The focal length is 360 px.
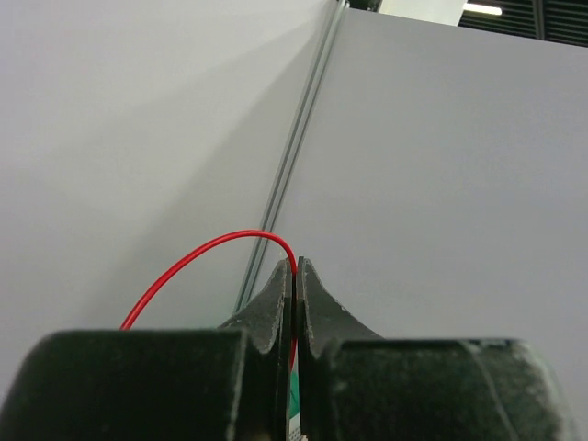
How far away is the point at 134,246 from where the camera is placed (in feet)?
2.226

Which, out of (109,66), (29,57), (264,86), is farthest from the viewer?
(264,86)

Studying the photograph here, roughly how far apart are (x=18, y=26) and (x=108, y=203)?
270mm

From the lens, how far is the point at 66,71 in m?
0.469

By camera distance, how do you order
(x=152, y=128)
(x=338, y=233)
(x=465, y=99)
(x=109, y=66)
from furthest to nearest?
(x=338, y=233) → (x=465, y=99) → (x=152, y=128) → (x=109, y=66)

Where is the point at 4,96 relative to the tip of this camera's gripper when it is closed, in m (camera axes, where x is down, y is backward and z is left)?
(-0.170, -0.283, 0.356)

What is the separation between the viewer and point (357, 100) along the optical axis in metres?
0.812

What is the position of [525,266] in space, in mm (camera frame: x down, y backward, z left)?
(83, -652, -414)

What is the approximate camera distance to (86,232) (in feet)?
1.940

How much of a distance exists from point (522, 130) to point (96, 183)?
28.96 inches

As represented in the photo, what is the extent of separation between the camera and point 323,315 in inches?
3.46

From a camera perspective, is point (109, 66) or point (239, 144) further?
point (239, 144)

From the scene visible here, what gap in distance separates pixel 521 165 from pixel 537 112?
0.095m

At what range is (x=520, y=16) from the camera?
360.5 centimetres

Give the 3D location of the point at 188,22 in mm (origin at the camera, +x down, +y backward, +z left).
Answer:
(-317, -567, 176)

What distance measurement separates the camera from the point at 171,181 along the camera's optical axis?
67.8 centimetres

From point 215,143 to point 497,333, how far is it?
0.664 meters

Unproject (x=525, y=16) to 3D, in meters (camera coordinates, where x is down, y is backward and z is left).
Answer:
(-2.067, -3.577, -2.277)

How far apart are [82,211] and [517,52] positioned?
2.608 ft

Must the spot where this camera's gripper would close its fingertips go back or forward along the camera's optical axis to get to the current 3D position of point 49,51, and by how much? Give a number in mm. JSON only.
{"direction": "forward", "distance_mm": 297}

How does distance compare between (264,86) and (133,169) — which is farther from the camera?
(264,86)

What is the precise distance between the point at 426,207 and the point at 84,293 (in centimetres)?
67.5

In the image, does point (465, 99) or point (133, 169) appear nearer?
point (133, 169)

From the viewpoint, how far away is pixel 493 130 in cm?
66.7

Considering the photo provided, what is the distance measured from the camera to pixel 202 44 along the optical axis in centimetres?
60.2

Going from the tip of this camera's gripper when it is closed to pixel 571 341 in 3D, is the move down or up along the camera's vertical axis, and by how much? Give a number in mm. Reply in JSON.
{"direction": "down", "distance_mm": 190}

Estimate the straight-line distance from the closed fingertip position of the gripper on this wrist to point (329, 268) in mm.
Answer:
748
